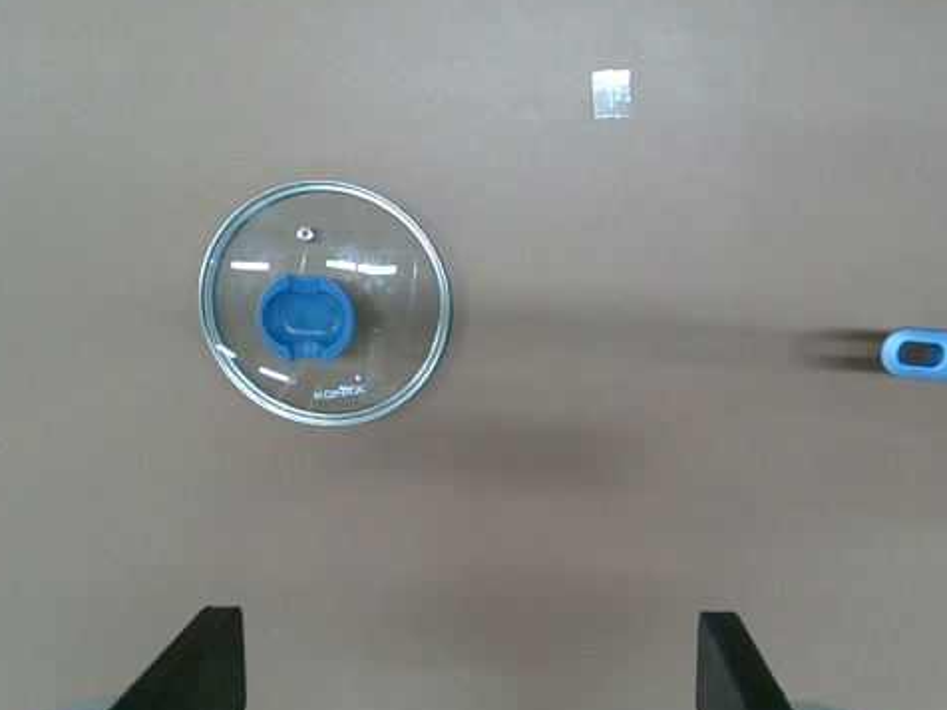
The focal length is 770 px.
[request] Would the blue knob @ 303,311 go between two walls 3 centimetres apart?
A: Yes
B: No
[reply] B
[request] the depth at the blue knob @ 303,311?
A: 48.9 centimetres
B: 99.9 centimetres
[reply] A
